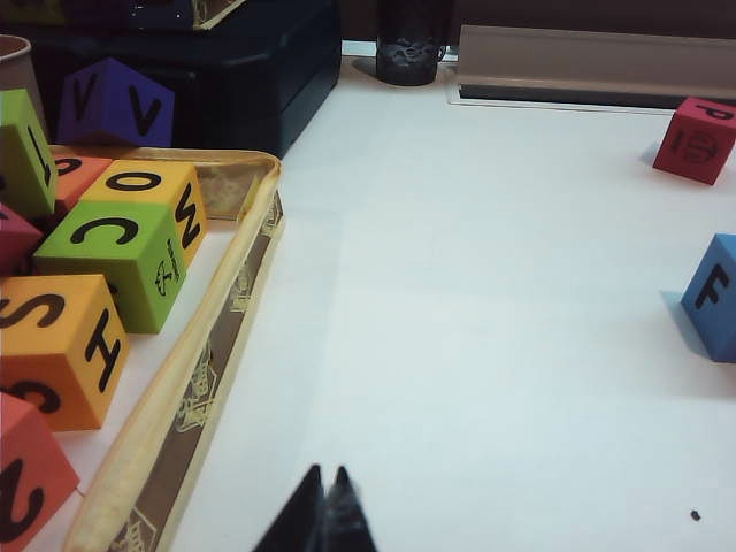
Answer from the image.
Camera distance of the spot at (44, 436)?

18.4 centimetres

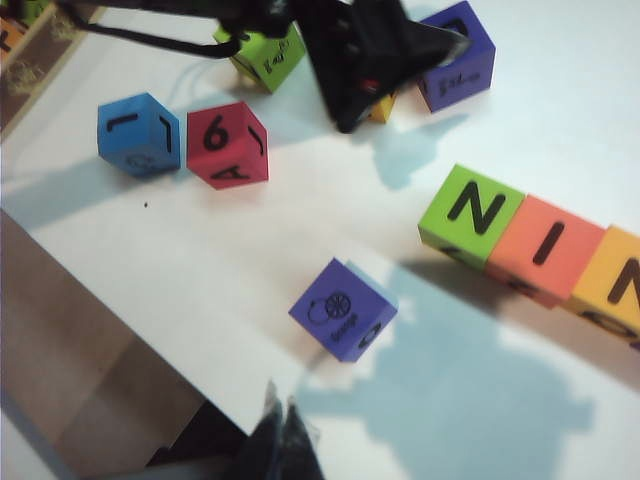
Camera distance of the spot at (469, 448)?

31.9 centimetres

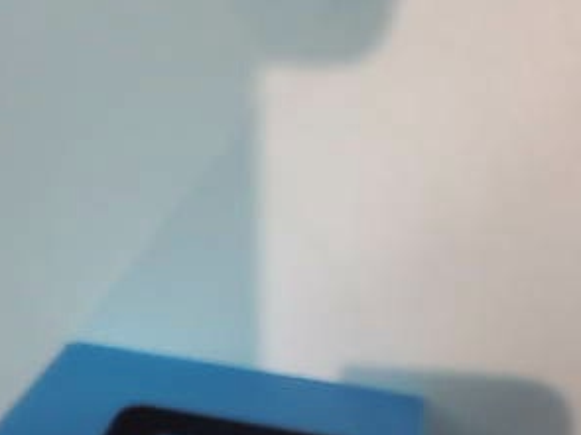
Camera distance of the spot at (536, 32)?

10.4 centimetres

